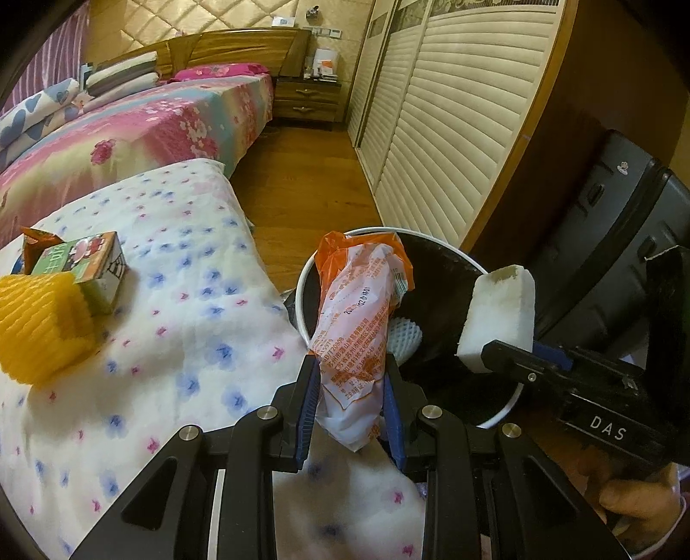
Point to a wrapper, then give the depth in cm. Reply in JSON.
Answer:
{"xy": [358, 309], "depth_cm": 10.7}

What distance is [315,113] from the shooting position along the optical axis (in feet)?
5.708

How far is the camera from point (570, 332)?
0.384 m

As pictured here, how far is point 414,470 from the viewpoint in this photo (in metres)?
0.064

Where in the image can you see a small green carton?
(86, 262)

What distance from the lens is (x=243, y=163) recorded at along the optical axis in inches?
49.25

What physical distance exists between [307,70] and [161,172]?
218.2cm

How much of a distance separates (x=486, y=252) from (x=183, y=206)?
0.522m

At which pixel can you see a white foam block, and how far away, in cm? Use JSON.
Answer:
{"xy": [500, 314], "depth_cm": 15.6}

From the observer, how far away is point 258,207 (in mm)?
1015

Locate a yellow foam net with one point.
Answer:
(39, 327)

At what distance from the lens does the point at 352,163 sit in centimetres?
149.4

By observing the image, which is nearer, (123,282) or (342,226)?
(123,282)

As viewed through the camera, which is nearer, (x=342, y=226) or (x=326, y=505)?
(x=326, y=505)

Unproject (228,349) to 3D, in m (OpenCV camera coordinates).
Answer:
(-0.060, 0.027, 0.123)

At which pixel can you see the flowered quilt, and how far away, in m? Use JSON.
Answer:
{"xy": [173, 345], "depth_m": 0.114}

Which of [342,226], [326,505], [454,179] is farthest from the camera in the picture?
[342,226]

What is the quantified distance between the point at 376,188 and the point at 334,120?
1324mm

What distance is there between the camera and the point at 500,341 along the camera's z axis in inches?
5.56

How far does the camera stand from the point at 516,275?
0.164 meters

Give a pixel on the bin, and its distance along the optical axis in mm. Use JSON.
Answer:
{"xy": [302, 275], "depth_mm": 187}

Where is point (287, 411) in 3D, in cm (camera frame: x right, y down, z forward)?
(-2.1, 3.9, 8.2)

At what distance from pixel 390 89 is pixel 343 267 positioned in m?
1.389
